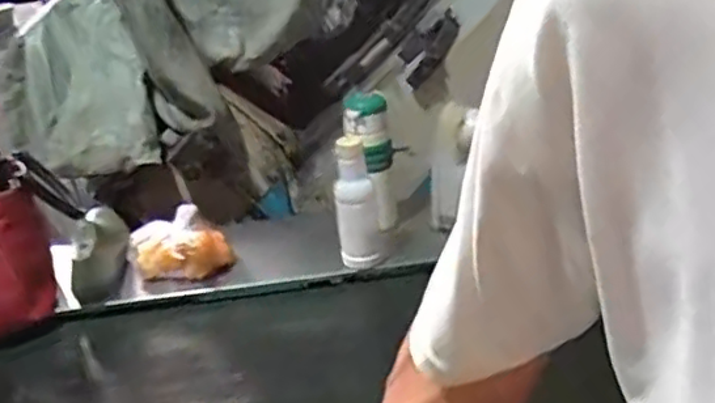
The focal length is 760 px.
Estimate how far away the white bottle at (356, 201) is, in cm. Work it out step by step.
Edges: (349, 135), (366, 268)
Actual size ≈ 20.0 cm
Size in the image = √((366 − 349)² + (268 − 135)²) = 134 px
Depth = focal length × actual size ÷ size in the image = 760 × 20.0 ÷ 134 = 113.4 cm
